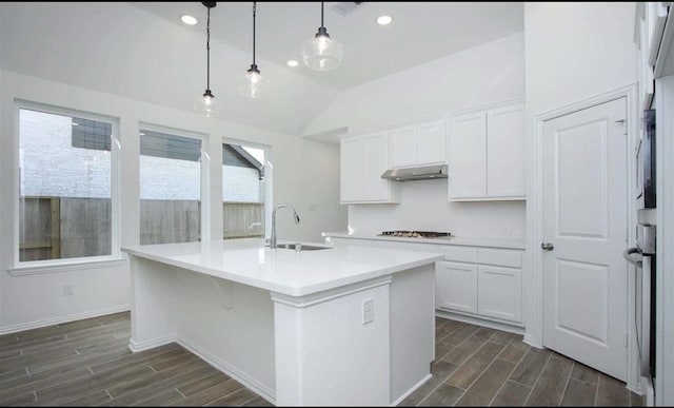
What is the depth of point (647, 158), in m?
1.223
